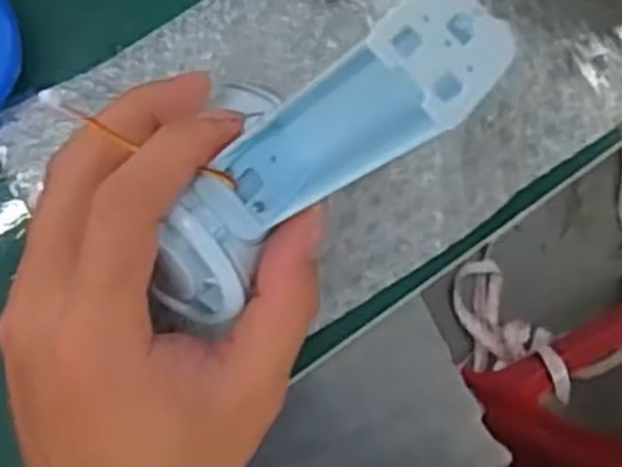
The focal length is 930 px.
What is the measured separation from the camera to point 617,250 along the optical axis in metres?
1.12

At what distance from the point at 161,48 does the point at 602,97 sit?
166 millimetres

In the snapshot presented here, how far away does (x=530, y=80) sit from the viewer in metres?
0.35

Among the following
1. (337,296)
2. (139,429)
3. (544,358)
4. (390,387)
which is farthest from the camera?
(544,358)

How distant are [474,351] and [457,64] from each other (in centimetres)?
92.9

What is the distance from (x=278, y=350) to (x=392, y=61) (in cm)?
11.2

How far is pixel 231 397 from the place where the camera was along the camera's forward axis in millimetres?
268

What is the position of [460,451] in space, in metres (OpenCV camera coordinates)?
(0.078, 0.114, 0.514)

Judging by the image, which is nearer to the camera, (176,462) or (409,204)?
(176,462)

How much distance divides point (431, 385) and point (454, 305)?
1.924ft

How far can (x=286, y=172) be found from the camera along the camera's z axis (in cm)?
27.5

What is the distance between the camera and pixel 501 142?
344 millimetres

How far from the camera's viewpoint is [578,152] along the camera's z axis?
0.35 meters

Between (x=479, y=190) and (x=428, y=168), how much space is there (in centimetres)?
2.1

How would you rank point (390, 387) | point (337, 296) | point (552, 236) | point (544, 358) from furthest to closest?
point (552, 236) → point (544, 358) → point (390, 387) → point (337, 296)

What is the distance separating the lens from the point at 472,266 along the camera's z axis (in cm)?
109.6

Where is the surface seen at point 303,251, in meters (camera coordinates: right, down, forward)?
(-0.002, 0.005, 0.268)

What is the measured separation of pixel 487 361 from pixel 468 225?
776mm

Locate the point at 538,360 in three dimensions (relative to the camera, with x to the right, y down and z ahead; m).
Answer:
(0.232, 0.127, 0.988)

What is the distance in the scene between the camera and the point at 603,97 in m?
0.35

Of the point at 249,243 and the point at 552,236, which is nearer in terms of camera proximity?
the point at 249,243

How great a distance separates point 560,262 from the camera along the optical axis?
3.722 feet

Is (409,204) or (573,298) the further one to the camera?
(573,298)
